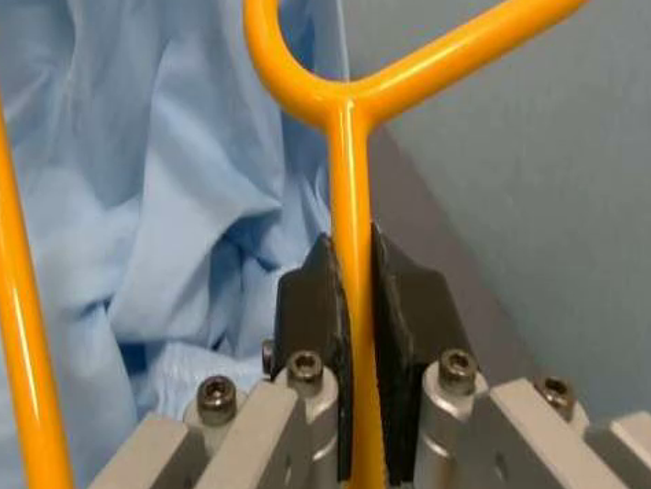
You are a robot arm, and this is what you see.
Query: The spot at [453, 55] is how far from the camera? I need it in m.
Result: Around 0.129 m.
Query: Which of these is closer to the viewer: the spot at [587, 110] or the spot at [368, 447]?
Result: The spot at [368, 447].
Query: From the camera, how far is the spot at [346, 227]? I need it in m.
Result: Around 0.126 m.
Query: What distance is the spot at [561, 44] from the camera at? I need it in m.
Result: Around 0.463 m.
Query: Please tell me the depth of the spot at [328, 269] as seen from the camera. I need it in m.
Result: Around 0.117 m.
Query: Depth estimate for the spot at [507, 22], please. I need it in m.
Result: Around 0.130 m.
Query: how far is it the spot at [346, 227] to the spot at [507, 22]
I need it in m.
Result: Around 0.063 m.
